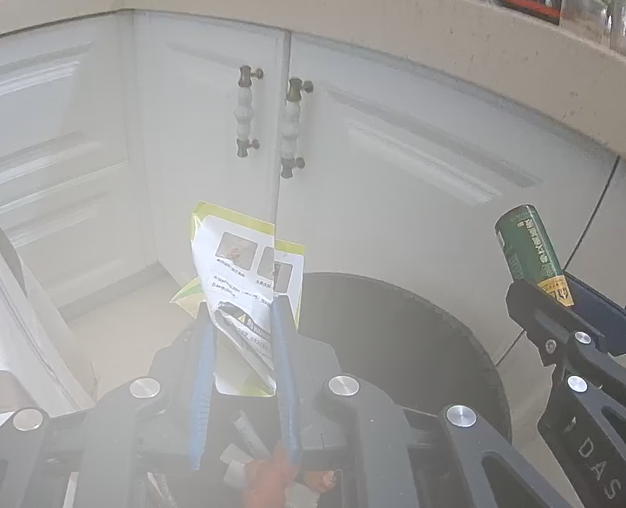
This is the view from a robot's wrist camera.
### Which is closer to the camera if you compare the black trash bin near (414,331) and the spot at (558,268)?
The nearer one is the spot at (558,268).

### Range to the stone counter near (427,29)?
The depth is 24.4cm.

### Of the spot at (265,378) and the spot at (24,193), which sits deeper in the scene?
The farther one is the spot at (24,193).

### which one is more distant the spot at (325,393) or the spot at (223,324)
It would be the spot at (223,324).

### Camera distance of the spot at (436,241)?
Depth: 36.3cm.

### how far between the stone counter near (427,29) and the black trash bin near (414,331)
It comes to 25.6cm.

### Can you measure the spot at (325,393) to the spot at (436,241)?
Somewhere around 31.0cm.

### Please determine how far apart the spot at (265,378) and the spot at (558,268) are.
Close to 12.9cm.

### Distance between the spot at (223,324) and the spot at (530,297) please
Looks like 11.8cm.

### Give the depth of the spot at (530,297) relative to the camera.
Roughly 13.8cm.

